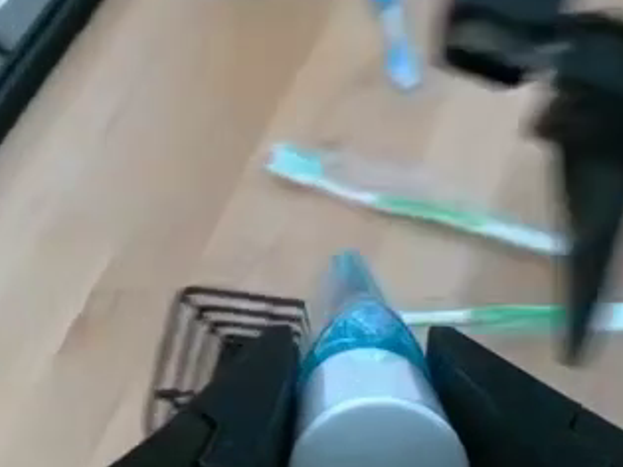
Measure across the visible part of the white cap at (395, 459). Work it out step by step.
Physical size ≈ 2.0 cm
Edges: (291, 459), (465, 459)
Size in pixels = 465 − 291 = 174 px
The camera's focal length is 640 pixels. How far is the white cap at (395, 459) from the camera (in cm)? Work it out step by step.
Depth = focal length × physical size / size in pixels = 640 × 2.0 / 174 = 7.4 cm
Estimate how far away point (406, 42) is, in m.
0.40
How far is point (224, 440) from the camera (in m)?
0.07
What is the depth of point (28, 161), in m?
0.40
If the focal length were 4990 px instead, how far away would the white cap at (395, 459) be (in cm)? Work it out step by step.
Depth = focal length × physical size / size in pixels = 4990 × 2.0 / 174 = 57.4 cm
